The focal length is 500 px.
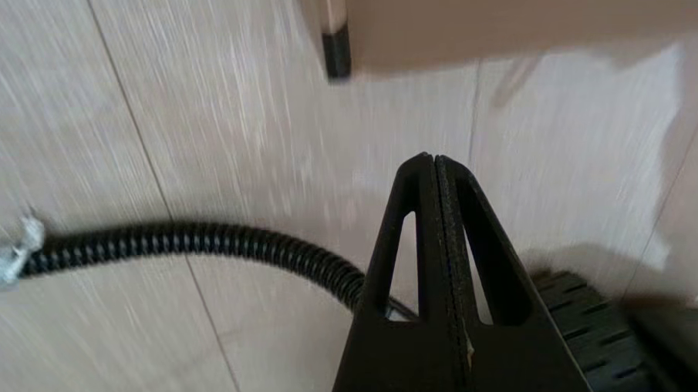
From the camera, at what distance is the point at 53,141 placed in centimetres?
27.2

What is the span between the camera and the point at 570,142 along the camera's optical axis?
0.34 m

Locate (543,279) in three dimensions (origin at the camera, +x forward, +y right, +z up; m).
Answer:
(0.406, 0.163, -0.071)

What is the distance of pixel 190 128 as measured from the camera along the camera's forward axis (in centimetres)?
26.8

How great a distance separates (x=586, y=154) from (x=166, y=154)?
0.28 m

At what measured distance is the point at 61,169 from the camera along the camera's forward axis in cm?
28.3

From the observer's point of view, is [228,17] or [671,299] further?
[671,299]

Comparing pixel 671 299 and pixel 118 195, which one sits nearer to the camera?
pixel 118 195

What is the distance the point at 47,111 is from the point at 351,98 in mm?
153

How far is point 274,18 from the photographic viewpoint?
242mm

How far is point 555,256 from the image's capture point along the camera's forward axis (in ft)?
1.32

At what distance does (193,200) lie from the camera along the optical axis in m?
0.30

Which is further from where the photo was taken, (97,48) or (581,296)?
(581,296)

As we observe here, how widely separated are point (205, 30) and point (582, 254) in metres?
0.34

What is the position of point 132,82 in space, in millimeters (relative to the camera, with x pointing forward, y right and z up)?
(254, -106, 56)

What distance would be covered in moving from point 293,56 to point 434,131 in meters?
0.10

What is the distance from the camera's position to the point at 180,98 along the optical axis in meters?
0.26

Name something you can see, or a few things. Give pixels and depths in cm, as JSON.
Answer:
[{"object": "black corrugated hose", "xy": [126, 240], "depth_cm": 29.7}]
